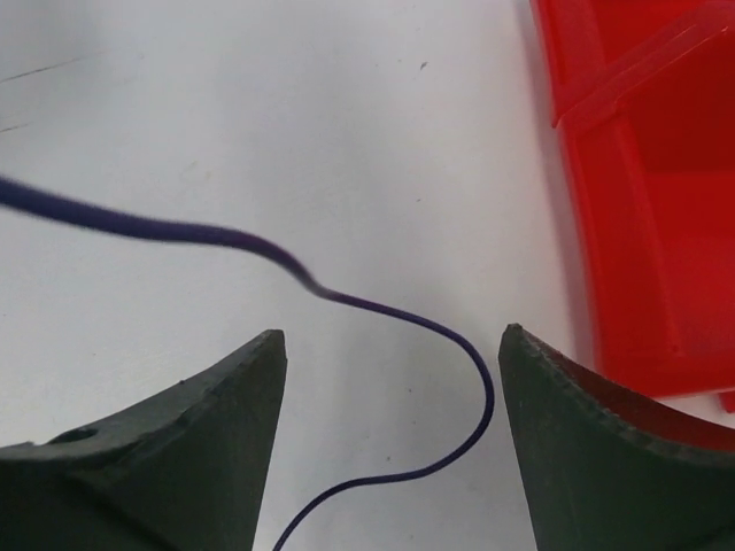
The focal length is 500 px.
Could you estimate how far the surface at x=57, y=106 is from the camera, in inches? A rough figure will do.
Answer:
11
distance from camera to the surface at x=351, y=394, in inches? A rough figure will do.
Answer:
8
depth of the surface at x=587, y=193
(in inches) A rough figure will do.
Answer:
7
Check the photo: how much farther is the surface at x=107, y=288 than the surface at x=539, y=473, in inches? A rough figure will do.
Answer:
5
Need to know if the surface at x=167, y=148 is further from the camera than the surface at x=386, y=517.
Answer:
yes
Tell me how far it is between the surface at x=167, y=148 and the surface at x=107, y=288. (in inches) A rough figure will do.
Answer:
3
